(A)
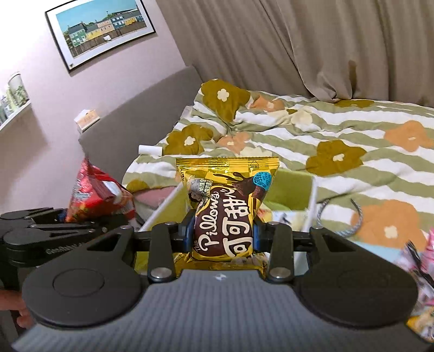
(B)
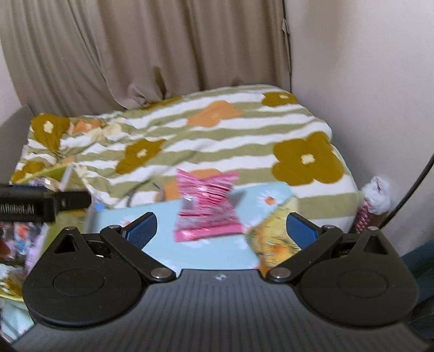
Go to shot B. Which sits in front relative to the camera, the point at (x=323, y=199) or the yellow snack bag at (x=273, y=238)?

the yellow snack bag at (x=273, y=238)

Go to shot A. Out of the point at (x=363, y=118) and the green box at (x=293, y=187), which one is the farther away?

the point at (x=363, y=118)

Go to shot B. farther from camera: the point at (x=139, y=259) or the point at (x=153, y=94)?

the point at (x=153, y=94)

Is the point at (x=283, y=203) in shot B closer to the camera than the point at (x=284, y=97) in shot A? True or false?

true

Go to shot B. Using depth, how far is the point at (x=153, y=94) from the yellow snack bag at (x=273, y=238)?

1261 millimetres

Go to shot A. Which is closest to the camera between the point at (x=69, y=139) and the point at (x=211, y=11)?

the point at (x=69, y=139)

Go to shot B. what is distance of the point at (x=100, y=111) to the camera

1327 millimetres

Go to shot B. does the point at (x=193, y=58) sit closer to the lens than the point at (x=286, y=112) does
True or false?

false

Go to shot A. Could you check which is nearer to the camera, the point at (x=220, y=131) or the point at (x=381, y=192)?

the point at (x=381, y=192)

